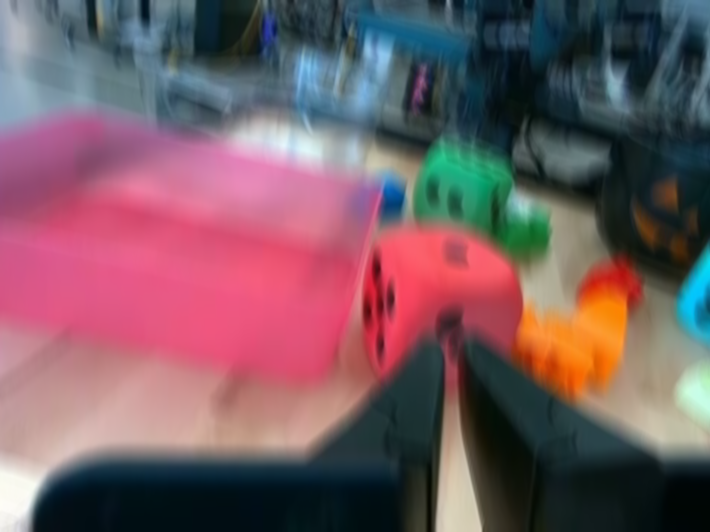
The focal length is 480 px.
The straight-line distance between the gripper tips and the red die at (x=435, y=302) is one hundred forty-eight millimetres.
